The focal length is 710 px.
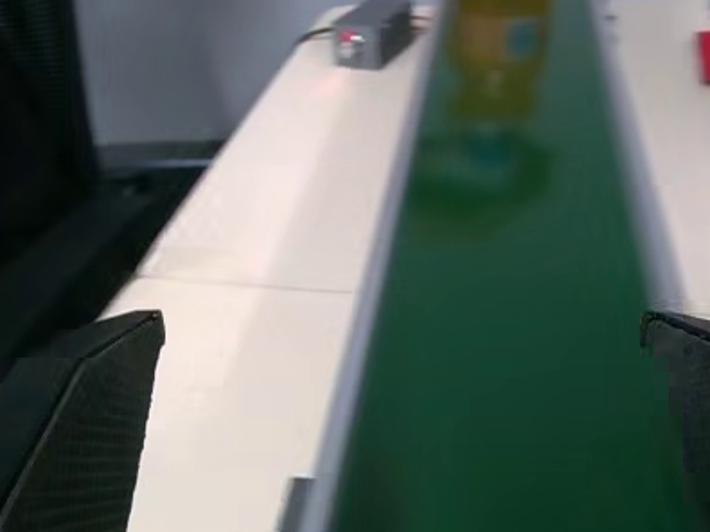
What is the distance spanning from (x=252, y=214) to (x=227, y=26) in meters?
0.53

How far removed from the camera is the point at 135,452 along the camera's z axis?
0.09 metres

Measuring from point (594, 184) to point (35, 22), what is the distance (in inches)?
26.37

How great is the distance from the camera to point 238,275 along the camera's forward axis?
1.280 ft

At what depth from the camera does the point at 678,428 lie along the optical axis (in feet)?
0.31

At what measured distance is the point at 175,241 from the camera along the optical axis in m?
0.44

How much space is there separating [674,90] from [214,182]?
0.31 meters

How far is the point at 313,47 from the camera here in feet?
2.14

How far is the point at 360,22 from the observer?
1.819ft

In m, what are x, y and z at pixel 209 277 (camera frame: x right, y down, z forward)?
(-0.081, 0.006, 0.395)

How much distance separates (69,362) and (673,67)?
504mm

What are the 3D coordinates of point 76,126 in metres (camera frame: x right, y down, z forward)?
(-0.307, -0.154, 0.773)

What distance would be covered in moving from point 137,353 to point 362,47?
0.50 meters

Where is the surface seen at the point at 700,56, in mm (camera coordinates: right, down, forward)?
(237, -145, 493)

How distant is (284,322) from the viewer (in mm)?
351

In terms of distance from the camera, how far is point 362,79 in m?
0.56

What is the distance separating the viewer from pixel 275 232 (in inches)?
16.44
